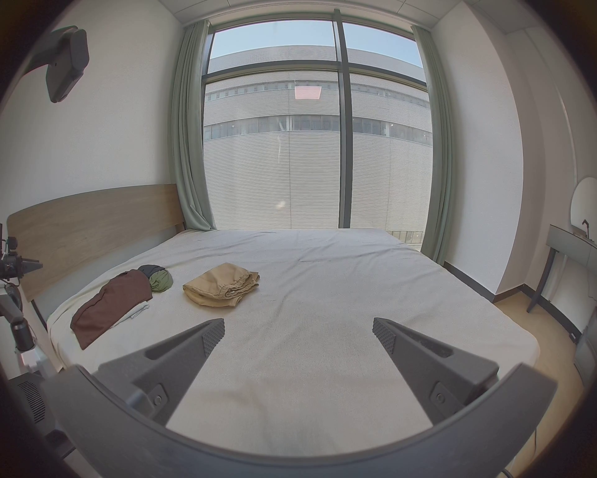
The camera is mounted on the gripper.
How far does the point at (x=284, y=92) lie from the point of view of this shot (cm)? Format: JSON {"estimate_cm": 122}
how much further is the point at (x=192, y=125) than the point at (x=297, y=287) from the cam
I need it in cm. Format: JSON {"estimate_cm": 51}
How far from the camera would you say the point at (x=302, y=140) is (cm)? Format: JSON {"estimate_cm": 137}
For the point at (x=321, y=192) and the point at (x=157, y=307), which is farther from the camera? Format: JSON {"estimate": "point at (x=321, y=192)"}
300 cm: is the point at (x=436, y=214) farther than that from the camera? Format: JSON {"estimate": false}
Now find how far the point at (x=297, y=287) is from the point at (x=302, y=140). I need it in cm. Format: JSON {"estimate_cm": 136}
